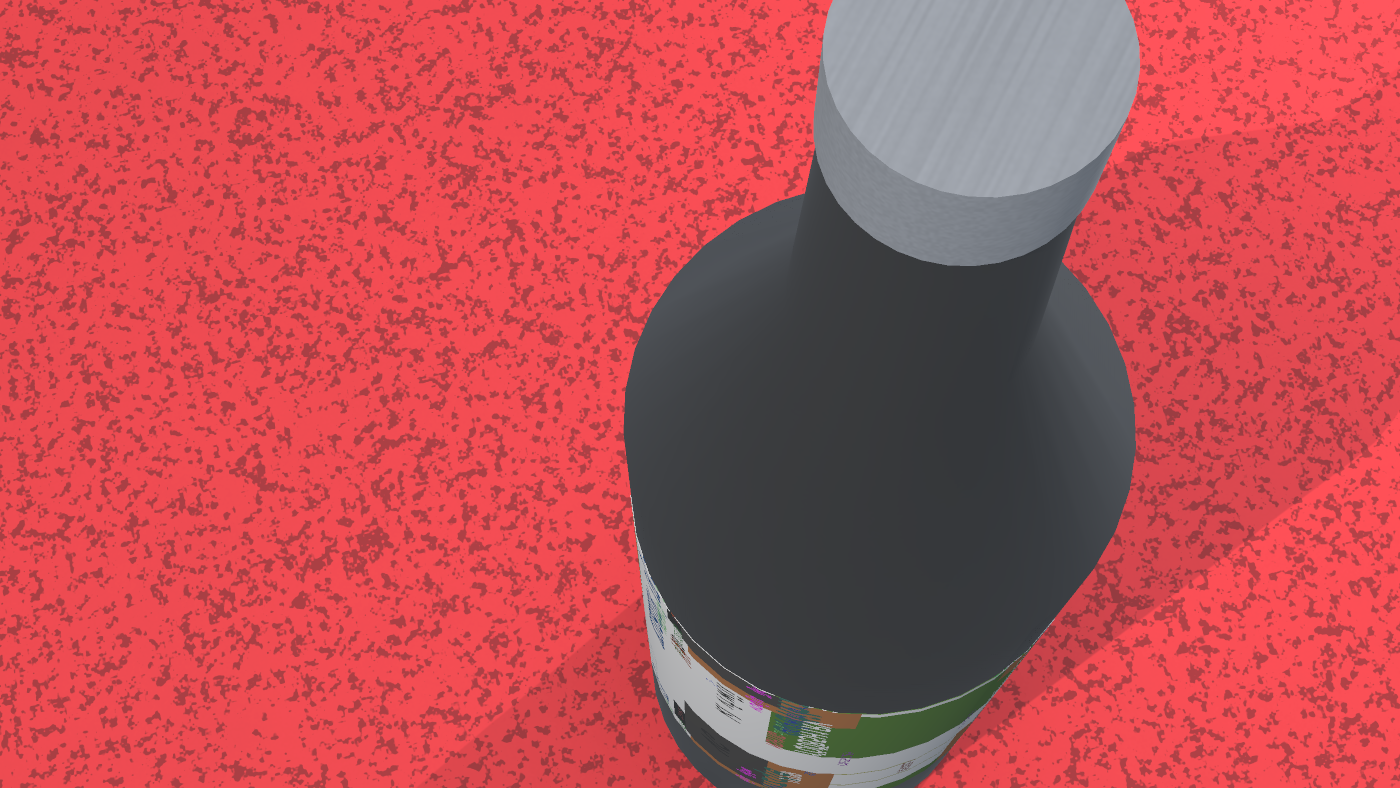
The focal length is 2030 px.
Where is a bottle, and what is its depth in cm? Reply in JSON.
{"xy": [887, 402], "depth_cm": 24.4}
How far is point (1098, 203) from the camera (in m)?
0.514
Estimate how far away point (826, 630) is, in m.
0.283
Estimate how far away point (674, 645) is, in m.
0.352
